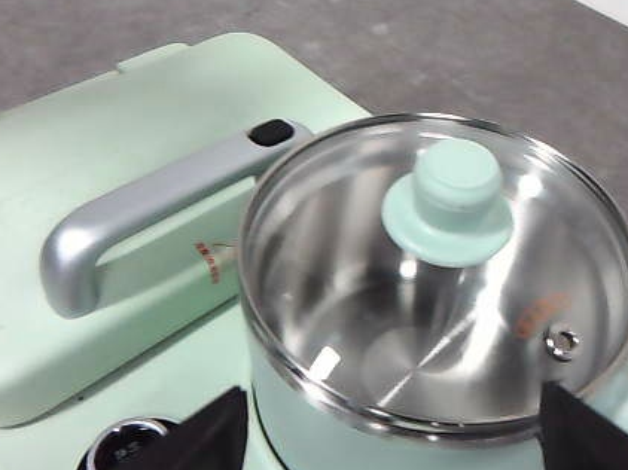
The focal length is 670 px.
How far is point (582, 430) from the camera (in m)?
0.101
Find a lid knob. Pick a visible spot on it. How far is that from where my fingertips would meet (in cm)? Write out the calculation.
Where the fingertips would meet: pixel (398, 407), depth ~ 12.3 cm
Lid knob: pixel (445, 211), depth ~ 22.9 cm
Ahead = object depth - fingertip depth = 22.9 - 12.3 = 10.6 cm
Right of the fingertips ~ 1.7 cm
Down from the fingertips ~ -4.1 cm
Straight-line distance = sqrt(ahead**2 + right**2 + down**2) = sqrt(10.6**2 + 1.7**2 + (-4.1)**2) = 11.5 cm
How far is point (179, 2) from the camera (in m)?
0.638
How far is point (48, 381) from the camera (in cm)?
28.4
